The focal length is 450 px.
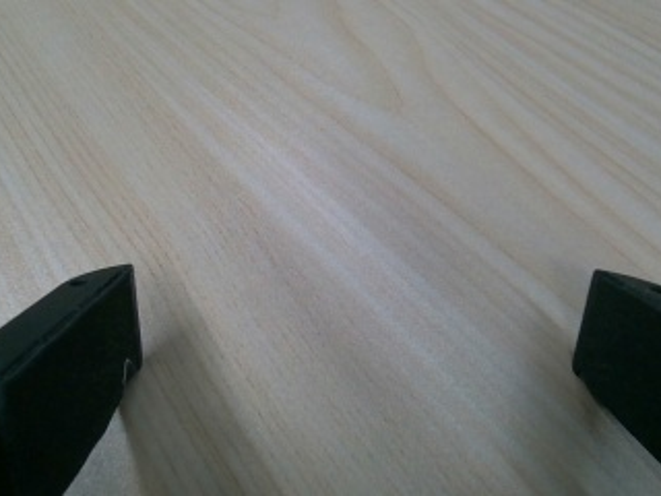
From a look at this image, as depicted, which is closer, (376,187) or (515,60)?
(376,187)

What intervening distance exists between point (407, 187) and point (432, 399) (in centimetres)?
5.3

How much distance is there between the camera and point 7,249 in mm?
107

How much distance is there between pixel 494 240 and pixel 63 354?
0.095 metres

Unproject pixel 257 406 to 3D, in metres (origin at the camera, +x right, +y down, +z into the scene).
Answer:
(-0.015, 0.033, 0.093)

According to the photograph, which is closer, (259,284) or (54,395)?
(54,395)

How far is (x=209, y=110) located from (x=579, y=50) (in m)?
0.117

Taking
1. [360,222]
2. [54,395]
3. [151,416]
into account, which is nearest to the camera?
[54,395]

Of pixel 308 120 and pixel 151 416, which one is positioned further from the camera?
pixel 308 120

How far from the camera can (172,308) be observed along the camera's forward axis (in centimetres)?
10.1

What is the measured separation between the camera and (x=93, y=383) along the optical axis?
6.8cm

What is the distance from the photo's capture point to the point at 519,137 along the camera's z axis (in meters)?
0.128

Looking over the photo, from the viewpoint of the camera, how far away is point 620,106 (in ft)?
0.439

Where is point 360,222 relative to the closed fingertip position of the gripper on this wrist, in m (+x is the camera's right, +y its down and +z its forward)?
(0.003, -0.013, 0.001)

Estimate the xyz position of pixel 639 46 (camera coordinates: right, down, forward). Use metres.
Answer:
(0.098, -0.064, 0.146)

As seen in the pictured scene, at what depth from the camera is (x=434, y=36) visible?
0.477 feet

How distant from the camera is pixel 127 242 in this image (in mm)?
109

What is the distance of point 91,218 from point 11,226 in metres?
0.020

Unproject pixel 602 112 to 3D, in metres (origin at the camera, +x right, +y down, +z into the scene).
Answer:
(0.079, -0.039, 0.133)

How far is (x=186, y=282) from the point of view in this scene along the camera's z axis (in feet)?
0.343

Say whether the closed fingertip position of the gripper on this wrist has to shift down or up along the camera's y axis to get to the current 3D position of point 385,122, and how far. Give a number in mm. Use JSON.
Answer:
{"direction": "up", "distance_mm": 42}

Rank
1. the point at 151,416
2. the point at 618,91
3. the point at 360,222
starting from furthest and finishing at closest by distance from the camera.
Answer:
the point at 618,91
the point at 360,222
the point at 151,416

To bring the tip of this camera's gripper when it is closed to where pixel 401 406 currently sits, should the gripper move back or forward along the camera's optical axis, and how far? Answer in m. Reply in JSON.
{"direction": "back", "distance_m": 0.019}

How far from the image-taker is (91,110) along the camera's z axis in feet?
0.418

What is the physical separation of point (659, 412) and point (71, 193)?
13.1 centimetres

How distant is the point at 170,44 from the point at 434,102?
0.085 meters

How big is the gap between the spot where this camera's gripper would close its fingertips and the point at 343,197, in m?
0.020
